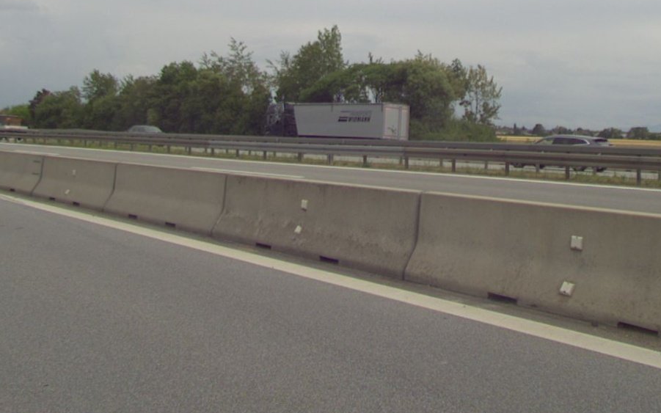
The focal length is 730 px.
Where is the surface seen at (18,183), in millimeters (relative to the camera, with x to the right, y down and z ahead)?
(-6610, -496, 15815)

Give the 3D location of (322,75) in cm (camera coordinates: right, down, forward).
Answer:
(-81, -1290, 7361)

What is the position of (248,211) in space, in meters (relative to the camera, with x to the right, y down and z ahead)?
(-1.03, 0.05, 9.28)

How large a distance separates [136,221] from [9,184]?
645 centimetres

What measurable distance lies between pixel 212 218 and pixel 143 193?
2222 millimetres

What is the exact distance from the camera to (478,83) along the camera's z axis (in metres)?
64.9

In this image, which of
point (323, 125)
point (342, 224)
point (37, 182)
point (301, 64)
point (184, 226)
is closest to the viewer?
point (342, 224)

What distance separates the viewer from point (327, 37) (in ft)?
242

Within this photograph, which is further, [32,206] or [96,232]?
[32,206]

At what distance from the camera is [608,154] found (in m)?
18.6

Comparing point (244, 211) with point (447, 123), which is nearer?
point (244, 211)

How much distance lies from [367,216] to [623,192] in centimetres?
1095

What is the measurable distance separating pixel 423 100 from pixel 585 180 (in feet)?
137

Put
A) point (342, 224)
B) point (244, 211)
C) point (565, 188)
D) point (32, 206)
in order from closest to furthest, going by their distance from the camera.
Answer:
point (342, 224), point (244, 211), point (32, 206), point (565, 188)

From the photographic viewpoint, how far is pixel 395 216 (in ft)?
24.1

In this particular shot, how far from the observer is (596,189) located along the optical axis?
17536 millimetres

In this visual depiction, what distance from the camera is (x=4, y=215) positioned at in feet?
41.0

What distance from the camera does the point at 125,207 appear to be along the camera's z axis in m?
11.8

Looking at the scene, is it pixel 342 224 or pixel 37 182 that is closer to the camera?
pixel 342 224

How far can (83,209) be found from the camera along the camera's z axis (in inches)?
508

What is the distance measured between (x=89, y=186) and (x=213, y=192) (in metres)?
4.14

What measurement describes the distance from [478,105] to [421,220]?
6120cm

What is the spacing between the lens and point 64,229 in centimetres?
1050
